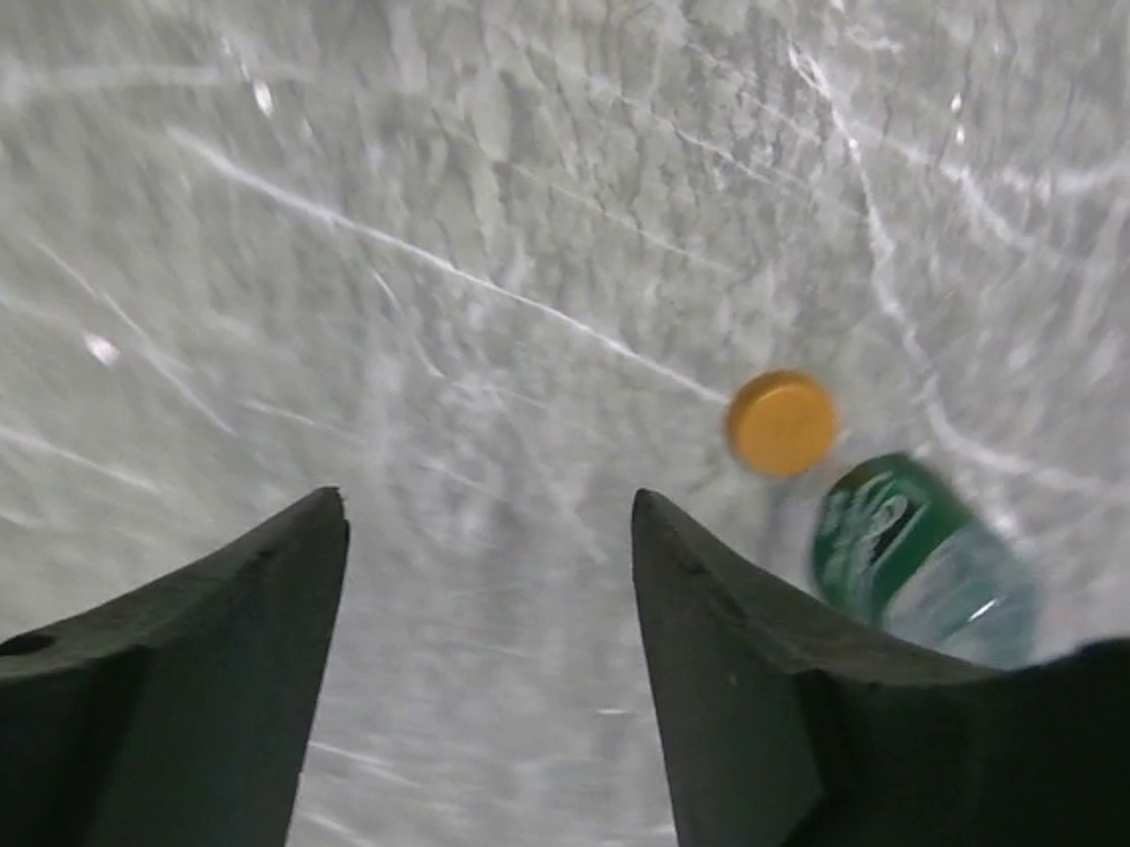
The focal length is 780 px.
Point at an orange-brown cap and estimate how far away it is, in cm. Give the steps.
Position in the image: (781, 417)
Opposite edges: (727, 422), (836, 422)
Apparent span = 836 - 727 = 109 px
Actual span ~ 4.2 cm
Depth = focal length * actual span / apparent span = 780 * 4.2 / 109 = 30.1 cm
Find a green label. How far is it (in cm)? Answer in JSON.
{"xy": [889, 510], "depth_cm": 25.1}
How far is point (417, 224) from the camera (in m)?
0.264
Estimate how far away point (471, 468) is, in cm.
30.3
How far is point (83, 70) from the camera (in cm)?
23.9
